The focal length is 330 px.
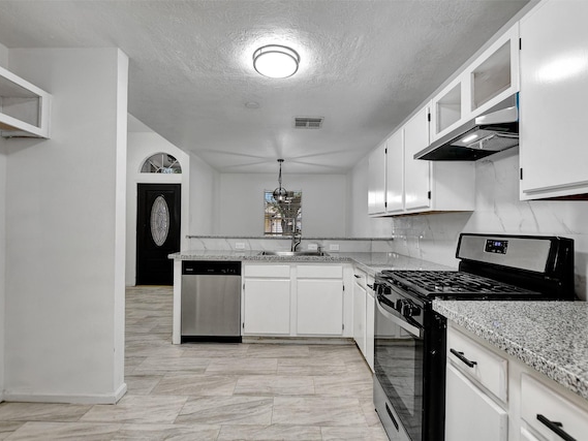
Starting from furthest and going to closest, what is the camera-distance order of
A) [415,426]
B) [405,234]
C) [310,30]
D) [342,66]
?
[405,234], [342,66], [310,30], [415,426]

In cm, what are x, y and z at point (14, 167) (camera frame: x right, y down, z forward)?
(-188, -36, 222)

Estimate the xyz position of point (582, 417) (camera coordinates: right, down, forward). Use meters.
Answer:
(0.63, 0.43, 0.73)

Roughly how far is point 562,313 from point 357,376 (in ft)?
6.00

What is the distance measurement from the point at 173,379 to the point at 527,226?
2674 mm

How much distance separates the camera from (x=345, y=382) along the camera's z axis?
2.61m

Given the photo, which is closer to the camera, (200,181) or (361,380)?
(361,380)

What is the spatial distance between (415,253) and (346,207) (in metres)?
4.38

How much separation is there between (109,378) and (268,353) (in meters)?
1.41

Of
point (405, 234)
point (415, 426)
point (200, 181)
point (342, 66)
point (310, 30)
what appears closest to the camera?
point (415, 426)

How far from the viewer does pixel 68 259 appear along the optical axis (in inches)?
87.7

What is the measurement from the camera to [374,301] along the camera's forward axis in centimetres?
246

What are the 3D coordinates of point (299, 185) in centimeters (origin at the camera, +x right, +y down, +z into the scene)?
(12, -82, 778)

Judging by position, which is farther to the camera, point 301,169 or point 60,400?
point 301,169

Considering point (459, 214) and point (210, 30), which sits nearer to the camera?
point (210, 30)

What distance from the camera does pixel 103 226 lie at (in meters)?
2.23

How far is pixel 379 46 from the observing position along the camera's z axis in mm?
2124

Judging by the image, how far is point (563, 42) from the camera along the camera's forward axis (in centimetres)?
115

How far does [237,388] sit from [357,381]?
36.9 inches

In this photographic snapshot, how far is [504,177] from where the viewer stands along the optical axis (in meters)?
2.00

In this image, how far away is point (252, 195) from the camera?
25.3 ft

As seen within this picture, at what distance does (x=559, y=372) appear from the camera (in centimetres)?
75

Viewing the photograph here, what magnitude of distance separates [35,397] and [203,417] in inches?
46.2
